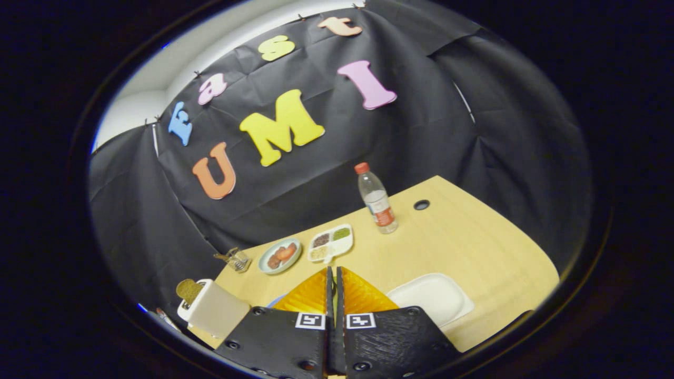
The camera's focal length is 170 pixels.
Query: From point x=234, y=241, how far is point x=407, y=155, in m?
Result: The direct distance between point x=234, y=241 and point x=407, y=155 works out to 1.162 meters.
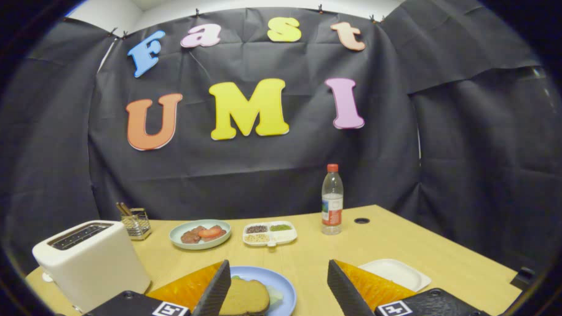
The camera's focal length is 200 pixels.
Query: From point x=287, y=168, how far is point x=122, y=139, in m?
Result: The direct distance between point x=287, y=168 and point x=122, y=139 works out to 0.869 meters.
